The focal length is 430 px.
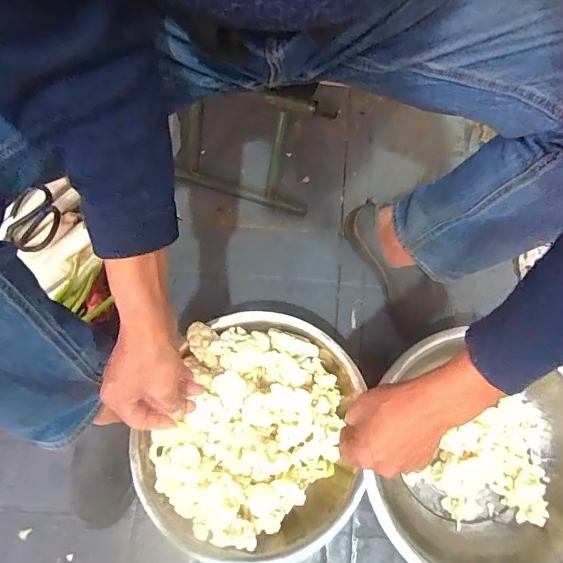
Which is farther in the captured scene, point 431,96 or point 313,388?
point 313,388

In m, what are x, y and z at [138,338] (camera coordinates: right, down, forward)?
(-0.132, 0.054, 0.407)

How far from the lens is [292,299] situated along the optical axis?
76.9cm

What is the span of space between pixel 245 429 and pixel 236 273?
299mm

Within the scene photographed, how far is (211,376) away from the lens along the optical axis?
2.033ft

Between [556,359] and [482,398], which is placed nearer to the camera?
[556,359]

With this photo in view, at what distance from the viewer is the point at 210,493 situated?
580 millimetres

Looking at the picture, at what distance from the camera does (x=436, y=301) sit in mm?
712

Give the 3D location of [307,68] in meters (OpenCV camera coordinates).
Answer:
(0.028, -0.215, 0.435)

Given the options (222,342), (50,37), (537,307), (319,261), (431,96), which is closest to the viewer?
(50,37)

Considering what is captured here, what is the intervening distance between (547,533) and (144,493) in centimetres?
59.3

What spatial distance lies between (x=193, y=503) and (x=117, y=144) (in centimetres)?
48.1

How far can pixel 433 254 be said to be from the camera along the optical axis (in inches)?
23.00

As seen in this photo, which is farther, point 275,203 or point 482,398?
point 275,203

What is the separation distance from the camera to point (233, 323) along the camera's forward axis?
65.3cm

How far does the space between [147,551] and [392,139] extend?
0.844 meters

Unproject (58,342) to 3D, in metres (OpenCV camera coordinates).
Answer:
(-0.243, 0.068, 0.483)

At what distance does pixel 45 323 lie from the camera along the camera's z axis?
17.63 inches

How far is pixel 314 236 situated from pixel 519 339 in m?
0.509

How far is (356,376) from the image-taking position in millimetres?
617

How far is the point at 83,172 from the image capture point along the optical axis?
34.9 cm

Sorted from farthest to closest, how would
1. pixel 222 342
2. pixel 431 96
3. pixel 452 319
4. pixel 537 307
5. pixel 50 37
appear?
pixel 452 319 → pixel 222 342 → pixel 431 96 → pixel 537 307 → pixel 50 37

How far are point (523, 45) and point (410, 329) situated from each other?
18.70 inches
